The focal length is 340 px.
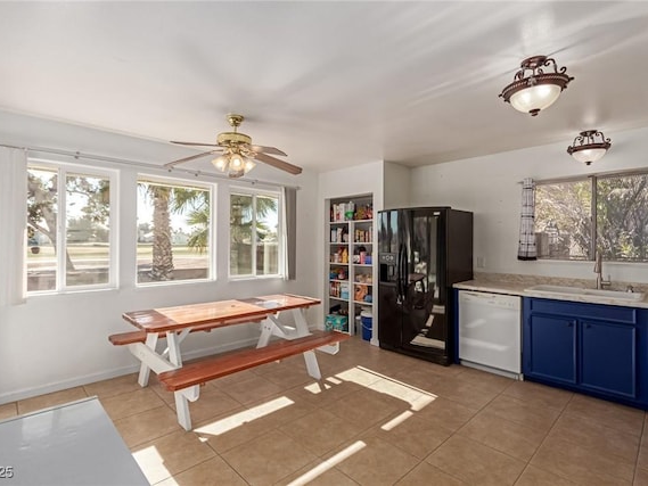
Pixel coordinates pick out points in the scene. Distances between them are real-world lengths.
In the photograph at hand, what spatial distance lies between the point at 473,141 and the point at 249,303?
115 inches

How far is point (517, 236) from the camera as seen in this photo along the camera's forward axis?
13.0ft

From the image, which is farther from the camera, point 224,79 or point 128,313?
point 128,313

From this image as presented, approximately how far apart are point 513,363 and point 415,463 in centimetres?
187

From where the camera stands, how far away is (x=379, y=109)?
2755 millimetres

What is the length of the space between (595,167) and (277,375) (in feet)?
12.7

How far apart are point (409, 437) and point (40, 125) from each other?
154 inches

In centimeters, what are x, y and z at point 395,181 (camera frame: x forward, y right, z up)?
(463, 97, 84)

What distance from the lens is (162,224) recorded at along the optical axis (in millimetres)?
3673

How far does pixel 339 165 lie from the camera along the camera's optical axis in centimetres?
472

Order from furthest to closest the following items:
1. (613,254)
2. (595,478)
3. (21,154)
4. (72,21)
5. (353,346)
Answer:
(353,346), (613,254), (21,154), (595,478), (72,21)

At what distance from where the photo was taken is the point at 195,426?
7.94ft

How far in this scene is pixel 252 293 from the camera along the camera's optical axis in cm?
432

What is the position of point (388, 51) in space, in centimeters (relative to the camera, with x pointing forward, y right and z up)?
(192, 37, 109)

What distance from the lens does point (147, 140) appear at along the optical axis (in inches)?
137

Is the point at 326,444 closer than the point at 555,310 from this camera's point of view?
Yes

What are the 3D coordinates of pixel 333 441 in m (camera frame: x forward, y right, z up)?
(2.29, 0.06, -1.35)

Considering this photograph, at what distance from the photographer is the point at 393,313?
164 inches

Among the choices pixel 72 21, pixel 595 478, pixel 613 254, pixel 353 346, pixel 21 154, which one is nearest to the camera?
pixel 72 21

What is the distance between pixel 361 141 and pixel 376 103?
98cm

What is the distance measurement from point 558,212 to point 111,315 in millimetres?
4831

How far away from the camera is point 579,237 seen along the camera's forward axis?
3654 millimetres

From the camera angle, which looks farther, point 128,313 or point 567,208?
point 567,208
